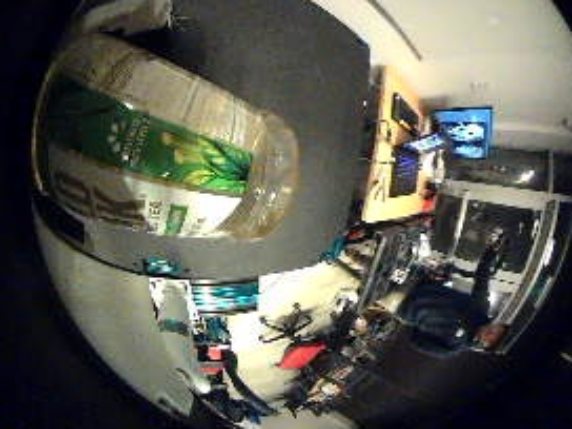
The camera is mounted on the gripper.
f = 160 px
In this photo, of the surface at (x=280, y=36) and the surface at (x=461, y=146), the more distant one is the surface at (x=461, y=146).
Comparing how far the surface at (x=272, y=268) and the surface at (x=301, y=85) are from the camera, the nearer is the surface at (x=301, y=85).
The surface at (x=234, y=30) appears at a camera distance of 0.209 m.
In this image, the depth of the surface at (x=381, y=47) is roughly 0.336 m.
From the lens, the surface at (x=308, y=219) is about 0.466 m away.
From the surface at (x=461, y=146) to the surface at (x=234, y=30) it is 1.580 m.
